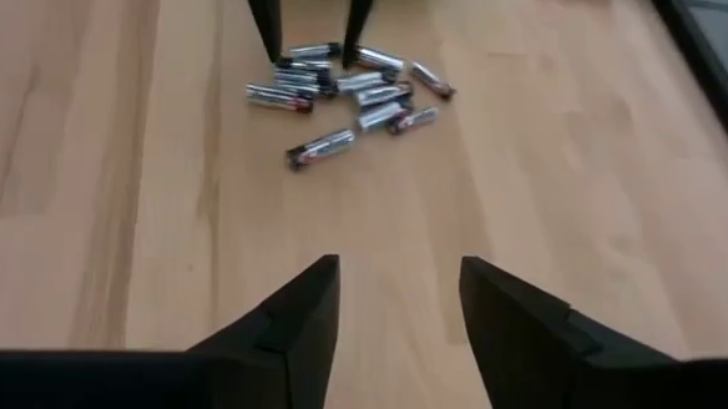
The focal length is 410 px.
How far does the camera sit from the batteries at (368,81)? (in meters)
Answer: Roughly 0.316 meters
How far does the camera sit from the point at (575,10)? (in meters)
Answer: Roughly 0.437 meters
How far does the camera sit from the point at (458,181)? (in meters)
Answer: Roughly 0.310 meters
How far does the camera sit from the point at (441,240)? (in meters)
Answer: Roughly 0.288 meters
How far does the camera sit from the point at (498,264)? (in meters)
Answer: Roughly 0.290 meters
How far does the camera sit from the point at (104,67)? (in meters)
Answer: Roughly 0.282 meters
